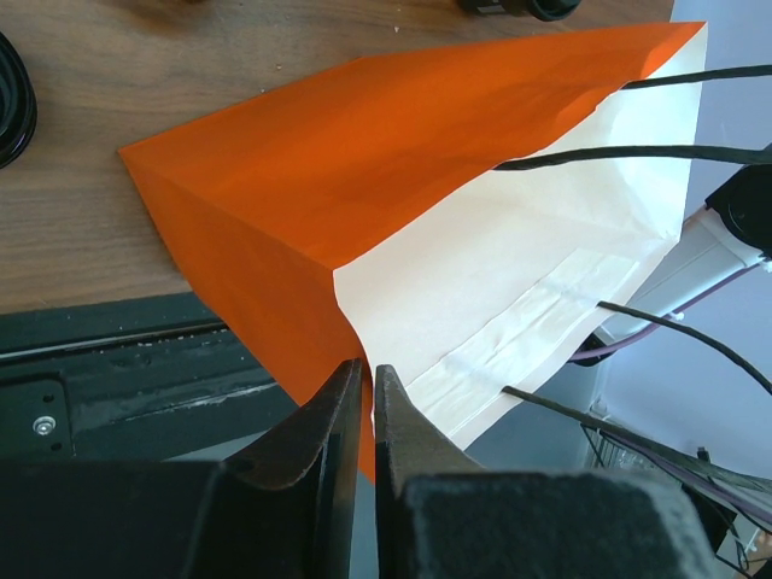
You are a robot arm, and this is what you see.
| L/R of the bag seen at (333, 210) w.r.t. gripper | Left. |
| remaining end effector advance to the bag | 1.8 in. |
